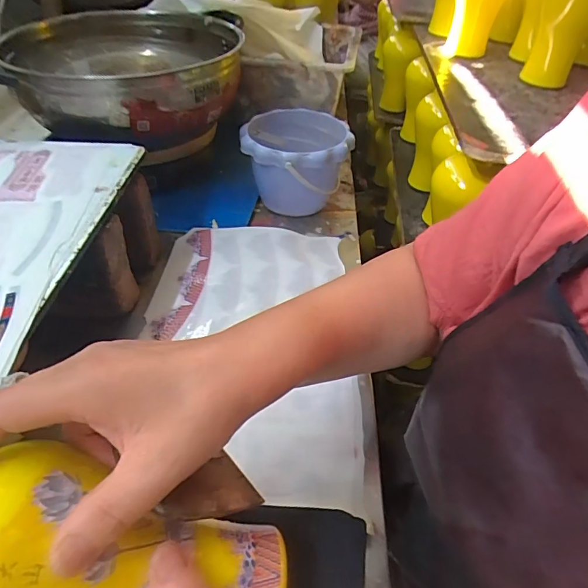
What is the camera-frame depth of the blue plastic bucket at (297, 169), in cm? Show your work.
Opposite edges: (239, 147), (354, 147)
Physical size parallel to the image plane: about 17.0 cm
Size in pixels = 354 - 239 = 115 px
Focal length: about 440 px
Depth = focal length * physical size / size in pixels = 440 * 17.0 / 115 = 65.0 cm
